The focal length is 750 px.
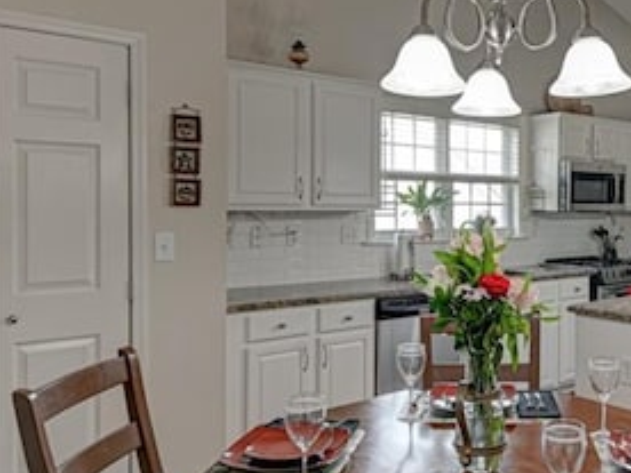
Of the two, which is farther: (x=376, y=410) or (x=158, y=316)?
(x=158, y=316)

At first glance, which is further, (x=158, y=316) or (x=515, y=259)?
(x=515, y=259)

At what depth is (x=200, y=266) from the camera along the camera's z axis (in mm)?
3415

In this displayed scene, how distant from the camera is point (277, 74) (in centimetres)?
421

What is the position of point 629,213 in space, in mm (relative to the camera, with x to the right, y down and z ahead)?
(2834, -212, 6354)

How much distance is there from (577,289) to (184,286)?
3.18 m

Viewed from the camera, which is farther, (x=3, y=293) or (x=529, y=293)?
(x=3, y=293)

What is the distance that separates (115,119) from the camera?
3260 millimetres

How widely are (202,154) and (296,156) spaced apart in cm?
95

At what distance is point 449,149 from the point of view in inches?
214

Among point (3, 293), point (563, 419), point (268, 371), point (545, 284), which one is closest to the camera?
point (563, 419)

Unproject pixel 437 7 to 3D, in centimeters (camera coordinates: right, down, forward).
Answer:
(89, -164, 531)

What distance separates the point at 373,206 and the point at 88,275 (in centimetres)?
192

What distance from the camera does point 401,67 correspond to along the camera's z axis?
2.04 m

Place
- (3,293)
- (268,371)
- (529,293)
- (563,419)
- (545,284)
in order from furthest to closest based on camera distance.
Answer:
(545,284) → (268,371) → (3,293) → (563,419) → (529,293)

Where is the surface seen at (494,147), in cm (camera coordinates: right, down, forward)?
(141, -70, 572)

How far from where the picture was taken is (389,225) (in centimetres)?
517

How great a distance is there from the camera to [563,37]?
20.1ft

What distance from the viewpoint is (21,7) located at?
306 centimetres

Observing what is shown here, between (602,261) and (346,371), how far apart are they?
9.66 ft

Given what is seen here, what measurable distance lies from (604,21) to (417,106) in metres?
2.42

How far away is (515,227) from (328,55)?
206 centimetres

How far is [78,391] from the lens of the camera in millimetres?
1734
